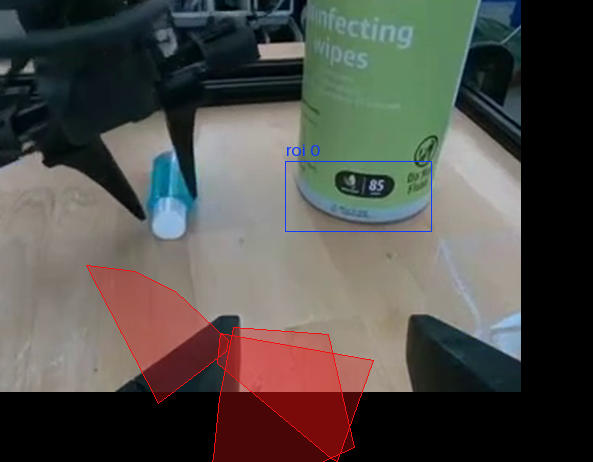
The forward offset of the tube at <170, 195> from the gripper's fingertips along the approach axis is 0.261m.
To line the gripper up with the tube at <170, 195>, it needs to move 0.083m to the left.
